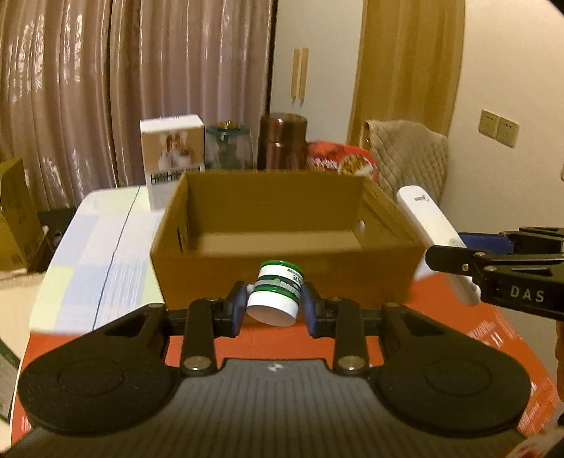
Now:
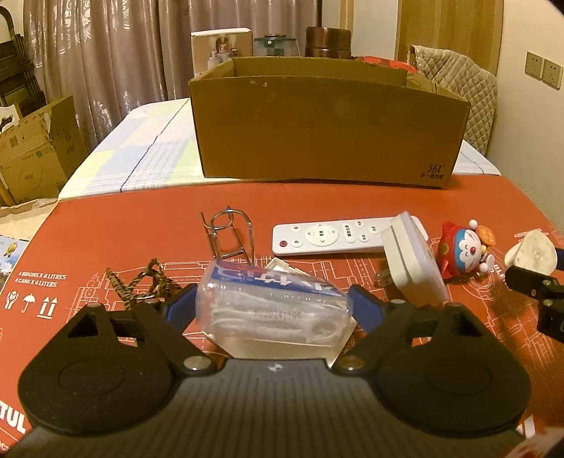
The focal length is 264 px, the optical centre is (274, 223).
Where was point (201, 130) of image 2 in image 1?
[167, 294]
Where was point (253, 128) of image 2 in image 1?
[218, 294]
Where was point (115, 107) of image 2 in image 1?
[64, 164]
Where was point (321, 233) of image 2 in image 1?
hidden
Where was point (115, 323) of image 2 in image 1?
on the gripper
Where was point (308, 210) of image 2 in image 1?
hidden
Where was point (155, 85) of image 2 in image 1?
[103, 144]
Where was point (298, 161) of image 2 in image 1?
hidden
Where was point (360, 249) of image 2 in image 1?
hidden
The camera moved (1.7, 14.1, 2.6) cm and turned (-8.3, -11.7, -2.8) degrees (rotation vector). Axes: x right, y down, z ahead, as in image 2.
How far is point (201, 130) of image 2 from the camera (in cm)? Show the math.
In image 1: (167, 294)
Lens distortion: too large to triangulate
Depth by eye ≈ 28.2 cm
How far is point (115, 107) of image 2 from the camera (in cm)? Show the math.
In image 1: (64, 164)
Lens distortion: too large to triangulate
Depth by eye ≈ 130.3 cm
